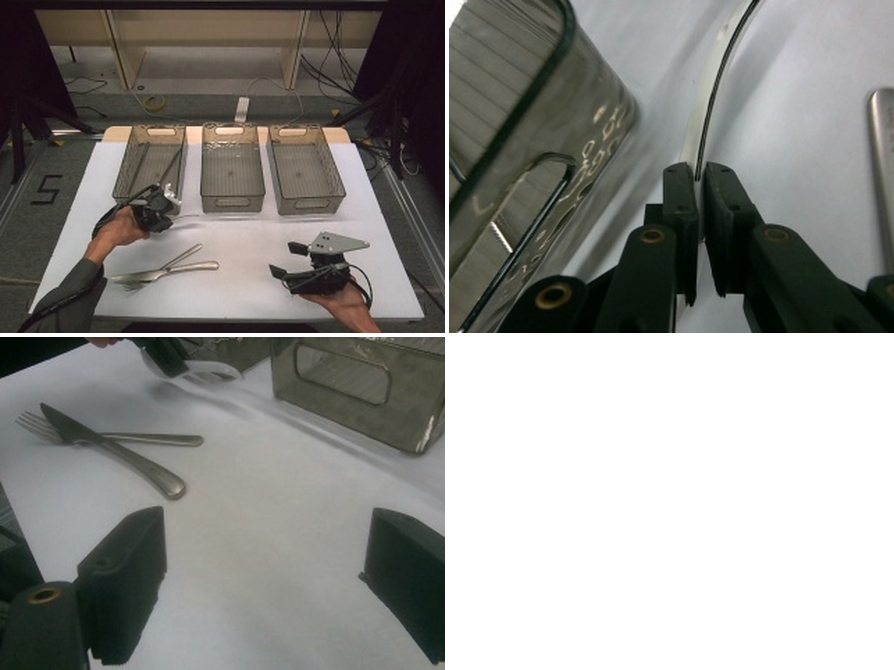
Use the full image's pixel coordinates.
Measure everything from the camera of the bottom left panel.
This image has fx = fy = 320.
Prompt: For this image, is the knife at (118, 451) less than 8 inches away from the camera? (yes/no)
Response: no

Prompt: For this image, is the fork at (148, 439) less than 5.6 inches away from the camera? (yes/no)
Response: no

Prompt: For this image, is the spot at pixel (275, 498) less than 4.5 inches away from the camera? (yes/no)
Response: no

Prompt: For this image, is the spot at pixel (366, 594) less than 20 inches away from the camera? (yes/no)
Response: yes

Prompt: For this image, is the spot at pixel (51, 363) less than 8 inches away from the camera? (yes/no)
Response: no

Prompt: For this image, is the spot at pixel (135, 371) less than 7 inches away from the camera? (yes/no)
Response: no

Prompt: From this vantage point, how far off is the spot at pixel (145, 507), in inches?
Response: about 10 inches

